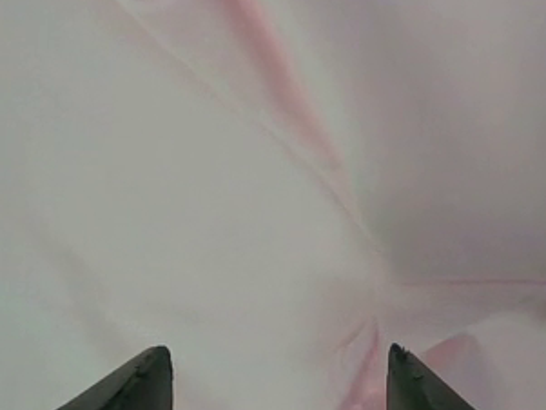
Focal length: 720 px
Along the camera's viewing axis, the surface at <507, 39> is 188mm out.
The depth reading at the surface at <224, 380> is 240mm.
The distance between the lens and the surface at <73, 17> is 220mm.
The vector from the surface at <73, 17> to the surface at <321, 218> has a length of 95mm.
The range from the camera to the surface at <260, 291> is 228mm.
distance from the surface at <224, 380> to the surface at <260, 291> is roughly 37mm
